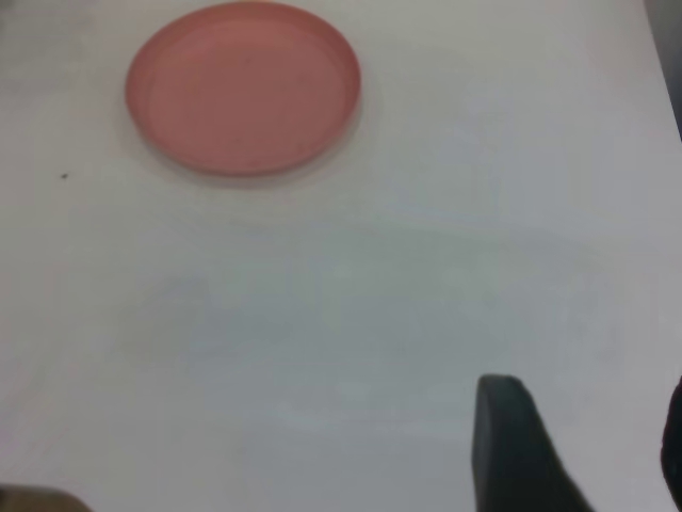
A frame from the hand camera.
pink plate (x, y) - <243, 86>
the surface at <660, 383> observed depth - 45.2 cm
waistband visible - no
